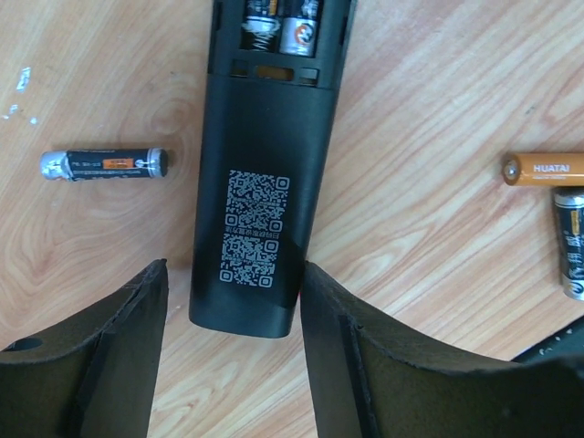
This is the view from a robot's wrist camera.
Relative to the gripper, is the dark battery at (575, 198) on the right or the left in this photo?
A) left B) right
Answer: B
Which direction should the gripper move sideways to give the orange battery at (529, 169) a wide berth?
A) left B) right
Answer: A
